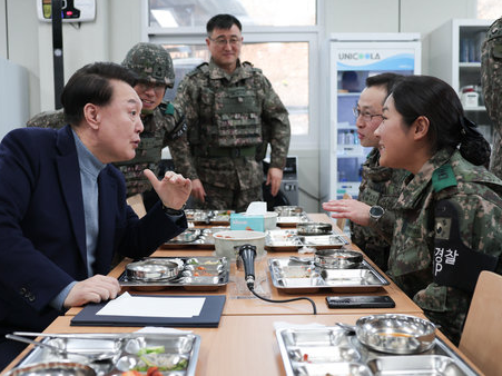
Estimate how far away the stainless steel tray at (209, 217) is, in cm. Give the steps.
Endpoints: (185, 211), (234, 213)
Actual size: about 23.3 cm
Apparent size = sqrt((234 - 185)^2 + (213 - 211)^2) = 49 px
Focal length: about 490 px
Distance from the camera = focal length * actual size / apparent size = 490 * 23.3 / 49 = 233.0 cm
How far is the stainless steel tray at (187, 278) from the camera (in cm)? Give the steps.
Endpoints: (118, 276), (229, 276)
Actual size: about 29.7 cm
Apparent size = 229 - 118 = 111 px
Distance from the camera = focal length * actual size / apparent size = 490 * 29.7 / 111 = 131.1 cm
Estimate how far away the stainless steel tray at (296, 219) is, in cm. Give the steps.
Endpoints: (276, 224), (311, 221)
Actual size: about 16.3 cm
Apparent size = sqrt((311 - 276)^2 + (224 - 221)^2) = 35 px
Distance from the camera = focal length * actual size / apparent size = 490 * 16.3 / 35 = 228.2 cm
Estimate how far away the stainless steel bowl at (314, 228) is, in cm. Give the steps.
Endpoints: (296, 228), (332, 228)
Actual size: about 14.5 cm
Apparent size = 332 - 296 = 36 px
Distance from the camera = focal length * actual size / apparent size = 490 * 14.5 / 36 = 197.4 cm
